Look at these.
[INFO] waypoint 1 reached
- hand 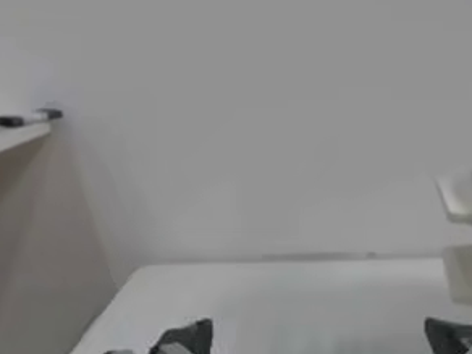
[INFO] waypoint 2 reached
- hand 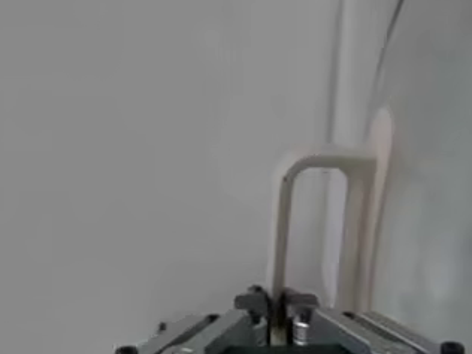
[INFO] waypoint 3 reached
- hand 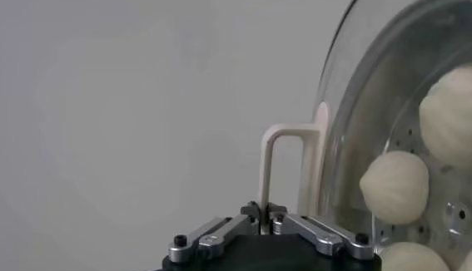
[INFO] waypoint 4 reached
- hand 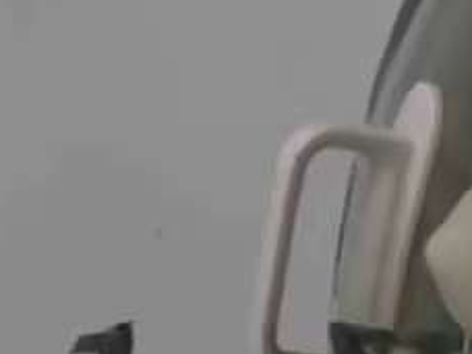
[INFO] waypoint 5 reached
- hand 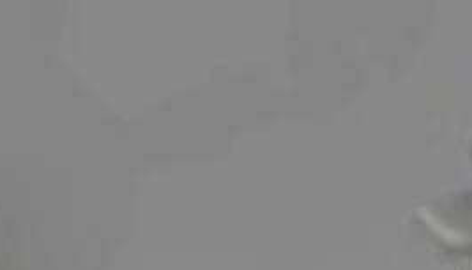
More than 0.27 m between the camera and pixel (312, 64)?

Yes

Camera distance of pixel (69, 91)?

0.605 m

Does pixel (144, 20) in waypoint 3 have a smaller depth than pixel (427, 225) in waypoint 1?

Yes

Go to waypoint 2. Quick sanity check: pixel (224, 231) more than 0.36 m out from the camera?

Yes

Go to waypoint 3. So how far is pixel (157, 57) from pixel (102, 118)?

0.163 m

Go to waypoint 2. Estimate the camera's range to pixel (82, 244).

0.653 m

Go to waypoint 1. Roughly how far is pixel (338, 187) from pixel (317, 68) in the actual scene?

0.154 m

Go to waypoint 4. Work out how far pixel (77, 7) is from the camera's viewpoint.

0.510 m

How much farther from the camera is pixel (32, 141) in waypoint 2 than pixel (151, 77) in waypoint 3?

0.100 m

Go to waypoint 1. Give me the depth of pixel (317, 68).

0.649 m

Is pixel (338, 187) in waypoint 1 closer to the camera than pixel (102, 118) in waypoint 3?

No

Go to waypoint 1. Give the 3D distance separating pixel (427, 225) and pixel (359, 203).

0.094 m

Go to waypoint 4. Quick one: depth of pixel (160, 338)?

0.557 m

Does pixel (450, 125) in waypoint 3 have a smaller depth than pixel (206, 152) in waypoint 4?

Yes

